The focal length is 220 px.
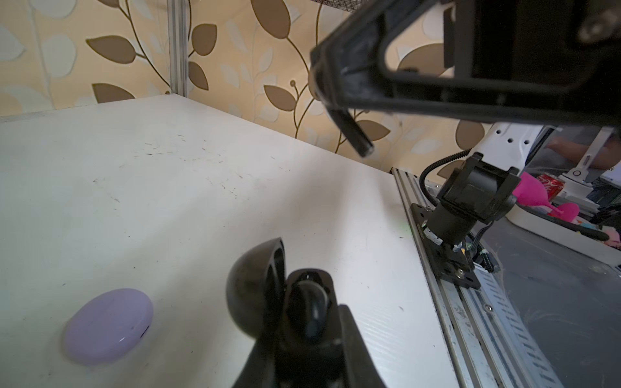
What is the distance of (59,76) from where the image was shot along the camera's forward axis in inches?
16.53

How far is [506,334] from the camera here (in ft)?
0.900

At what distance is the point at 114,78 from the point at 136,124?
0.182 m

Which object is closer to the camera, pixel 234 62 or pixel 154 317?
pixel 154 317

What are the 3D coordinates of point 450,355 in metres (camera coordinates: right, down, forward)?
(0.154, 0.166, 0.237)

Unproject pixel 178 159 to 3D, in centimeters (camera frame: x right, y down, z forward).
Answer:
(-23.6, -5.8, 38.7)

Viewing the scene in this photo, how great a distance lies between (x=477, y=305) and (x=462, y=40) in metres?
0.346

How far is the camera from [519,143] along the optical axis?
29.4 cm

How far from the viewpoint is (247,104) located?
70.2 centimetres

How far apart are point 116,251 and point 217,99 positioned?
0.611 metres

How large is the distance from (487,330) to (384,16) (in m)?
0.363

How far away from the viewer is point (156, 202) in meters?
0.291

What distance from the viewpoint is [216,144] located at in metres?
0.469

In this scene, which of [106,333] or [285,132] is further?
[285,132]

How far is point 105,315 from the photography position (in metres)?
0.161

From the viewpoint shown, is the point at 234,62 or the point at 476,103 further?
the point at 234,62

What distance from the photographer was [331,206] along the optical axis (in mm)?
402

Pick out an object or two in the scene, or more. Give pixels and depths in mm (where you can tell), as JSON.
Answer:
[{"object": "lid", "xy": [253, 285]}, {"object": "black charging case", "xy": [307, 296]}, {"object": "closed lilac case", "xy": [107, 325], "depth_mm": 157}]
